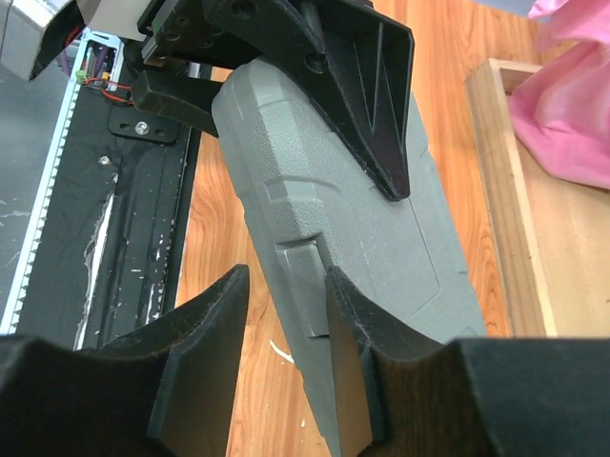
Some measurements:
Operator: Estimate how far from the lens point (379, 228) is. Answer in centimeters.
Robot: Roughly 17.1 cm.
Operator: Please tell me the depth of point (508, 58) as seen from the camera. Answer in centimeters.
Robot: About 58.2 cm.
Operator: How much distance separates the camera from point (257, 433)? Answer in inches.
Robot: Close to 13.8 in.
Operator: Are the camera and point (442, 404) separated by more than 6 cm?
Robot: no
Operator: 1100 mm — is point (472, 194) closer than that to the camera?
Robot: yes
